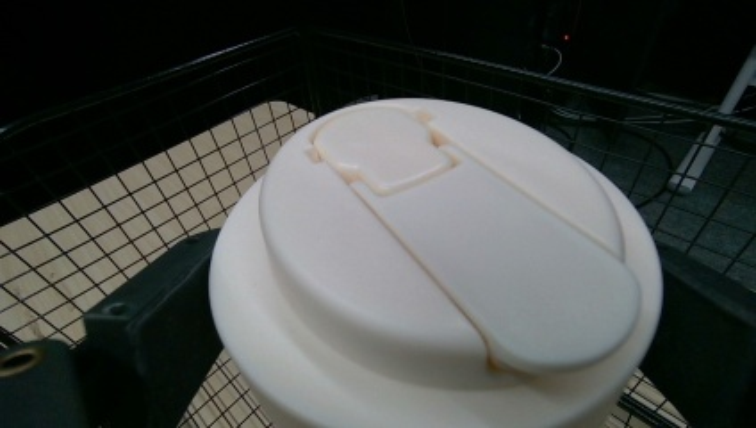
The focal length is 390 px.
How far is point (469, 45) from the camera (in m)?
1.451
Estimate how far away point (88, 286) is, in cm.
31.2
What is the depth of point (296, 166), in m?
0.075
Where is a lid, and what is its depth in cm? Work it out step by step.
Position in the image: (443, 230)
Endpoints: (275, 269), (615, 213)
Apparent size = sqrt((615 - 275)^2 + (269 - 213)^2) = 345 px
Actual size: about 5.8 cm
Depth = focal length * actual size / apparent size = 390 * 5.8 / 345 = 6.6 cm
